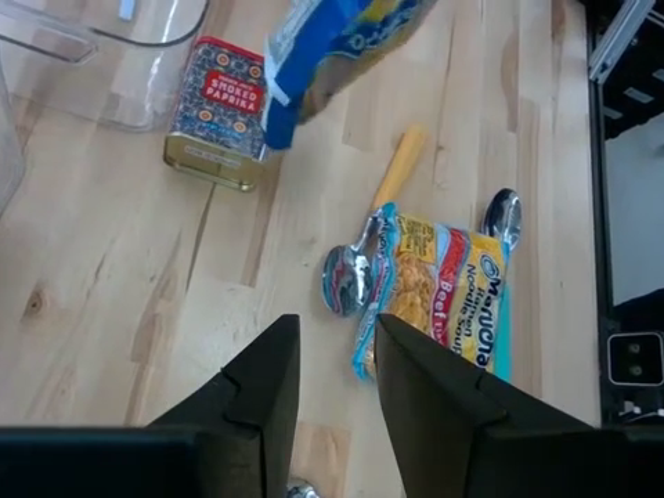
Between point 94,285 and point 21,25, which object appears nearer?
point 94,285

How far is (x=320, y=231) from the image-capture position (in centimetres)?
33.7

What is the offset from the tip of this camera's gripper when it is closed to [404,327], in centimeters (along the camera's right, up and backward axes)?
(1.3, 0.3, 1.1)

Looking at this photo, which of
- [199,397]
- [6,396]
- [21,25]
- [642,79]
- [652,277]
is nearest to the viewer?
[199,397]

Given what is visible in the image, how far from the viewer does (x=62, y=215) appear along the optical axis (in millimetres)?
269

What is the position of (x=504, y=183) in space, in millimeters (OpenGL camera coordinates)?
(158, 61, -425)

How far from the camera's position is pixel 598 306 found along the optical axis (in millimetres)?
430

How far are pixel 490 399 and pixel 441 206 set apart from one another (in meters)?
0.34

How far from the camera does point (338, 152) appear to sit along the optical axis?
362mm

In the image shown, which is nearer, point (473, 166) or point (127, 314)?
point (127, 314)

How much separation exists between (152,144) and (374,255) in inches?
6.92

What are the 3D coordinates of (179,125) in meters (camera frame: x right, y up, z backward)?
(-0.094, 0.076, -0.269)

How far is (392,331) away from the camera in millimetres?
95

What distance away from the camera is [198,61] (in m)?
0.28

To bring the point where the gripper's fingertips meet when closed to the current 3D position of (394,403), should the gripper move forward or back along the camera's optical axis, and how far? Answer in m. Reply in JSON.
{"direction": "back", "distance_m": 0.020}

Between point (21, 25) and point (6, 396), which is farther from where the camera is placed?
point (21, 25)

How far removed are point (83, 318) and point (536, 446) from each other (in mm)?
272

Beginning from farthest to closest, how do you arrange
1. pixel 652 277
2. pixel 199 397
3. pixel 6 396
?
pixel 652 277
pixel 6 396
pixel 199 397

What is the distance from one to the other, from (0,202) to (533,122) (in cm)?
46.3

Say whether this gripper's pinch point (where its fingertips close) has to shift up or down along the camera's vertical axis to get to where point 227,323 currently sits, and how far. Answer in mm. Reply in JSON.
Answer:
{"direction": "down", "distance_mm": 29}

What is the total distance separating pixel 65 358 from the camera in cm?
25.0

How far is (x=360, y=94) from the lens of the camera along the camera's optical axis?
38.6 centimetres

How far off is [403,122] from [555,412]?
0.36 m

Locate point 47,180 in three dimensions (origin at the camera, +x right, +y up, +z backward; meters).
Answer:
(-0.180, 0.043, -0.270)

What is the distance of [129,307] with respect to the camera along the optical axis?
270 mm

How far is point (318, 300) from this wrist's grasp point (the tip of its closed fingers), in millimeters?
213

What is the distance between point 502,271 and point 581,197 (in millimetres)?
174
